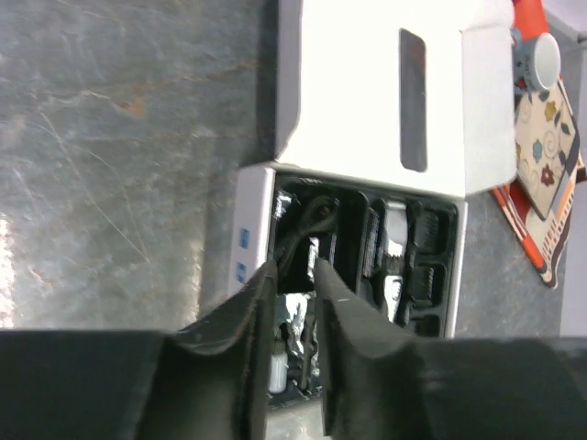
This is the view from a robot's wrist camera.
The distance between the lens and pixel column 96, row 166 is 0.263 m.
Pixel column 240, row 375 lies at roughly 0.068 m from the camera.
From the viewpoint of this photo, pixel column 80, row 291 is 0.263 m away.
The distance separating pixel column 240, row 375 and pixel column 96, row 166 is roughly 0.249 m.
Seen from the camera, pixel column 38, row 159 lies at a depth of 0.243 m.
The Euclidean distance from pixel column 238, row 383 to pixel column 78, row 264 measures 0.246 m.
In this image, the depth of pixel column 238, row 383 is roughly 0.066 m.
